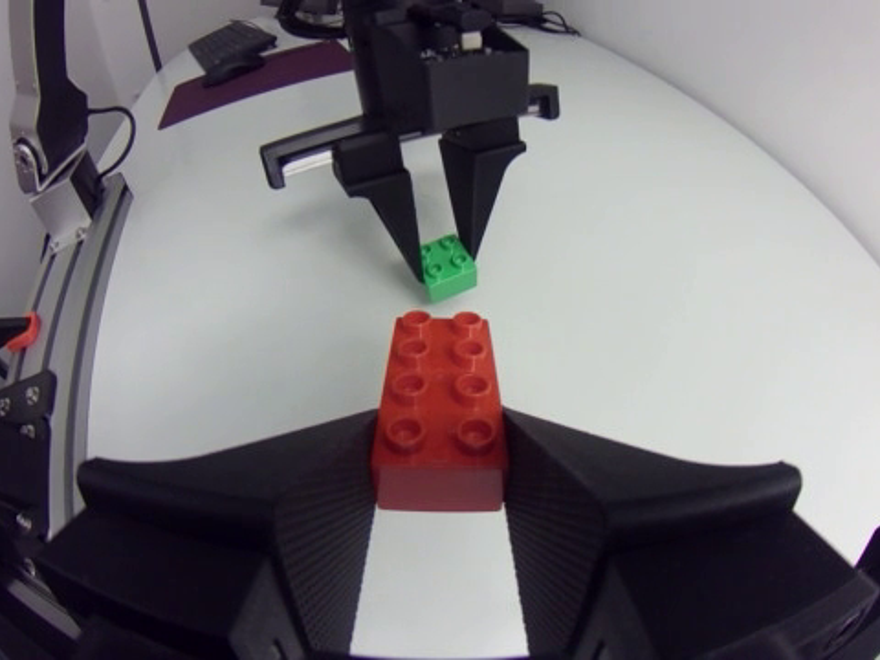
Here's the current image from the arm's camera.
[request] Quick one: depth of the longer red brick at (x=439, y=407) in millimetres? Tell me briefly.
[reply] About 109 millimetres.
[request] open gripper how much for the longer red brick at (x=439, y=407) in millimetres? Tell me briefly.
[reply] About 32 millimetres.
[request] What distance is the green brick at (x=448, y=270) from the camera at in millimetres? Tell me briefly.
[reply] That's 244 millimetres.
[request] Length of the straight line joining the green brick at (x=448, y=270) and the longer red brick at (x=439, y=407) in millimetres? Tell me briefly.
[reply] Looks like 143 millimetres.
